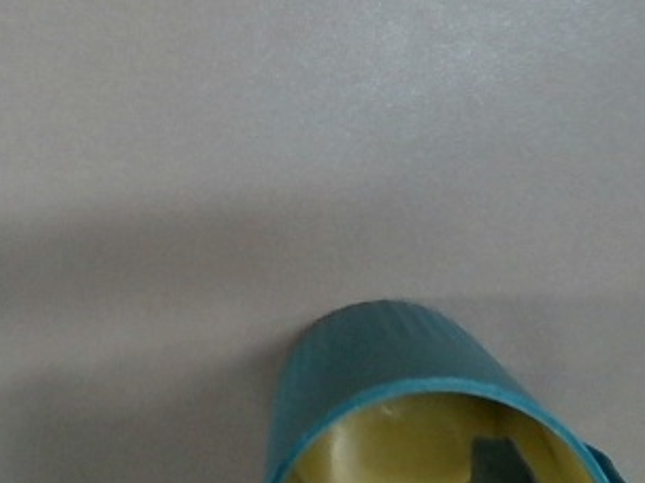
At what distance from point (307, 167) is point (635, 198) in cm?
10.7

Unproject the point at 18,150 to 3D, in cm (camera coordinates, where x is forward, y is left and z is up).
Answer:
(26.3, 10.0, 3.0)

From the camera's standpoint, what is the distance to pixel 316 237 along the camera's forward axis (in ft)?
0.886

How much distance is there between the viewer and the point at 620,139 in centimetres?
26.8

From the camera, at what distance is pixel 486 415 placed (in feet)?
0.888

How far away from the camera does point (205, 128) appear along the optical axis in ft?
0.867

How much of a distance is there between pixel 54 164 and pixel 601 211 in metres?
0.179

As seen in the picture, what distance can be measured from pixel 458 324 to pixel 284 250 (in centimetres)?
6.1

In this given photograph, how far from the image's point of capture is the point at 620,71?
0.265 metres

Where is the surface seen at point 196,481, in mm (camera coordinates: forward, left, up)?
(281, 42, -79)

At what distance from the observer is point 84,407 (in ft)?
0.906

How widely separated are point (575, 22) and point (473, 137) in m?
0.049

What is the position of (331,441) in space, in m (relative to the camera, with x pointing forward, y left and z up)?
(0.279, -0.002, -0.065)

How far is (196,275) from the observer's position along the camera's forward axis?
27.1 centimetres

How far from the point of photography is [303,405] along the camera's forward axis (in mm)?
208

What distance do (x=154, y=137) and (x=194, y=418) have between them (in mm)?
94

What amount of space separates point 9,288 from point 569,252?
0.184 m

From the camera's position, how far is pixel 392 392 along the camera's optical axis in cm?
19.0
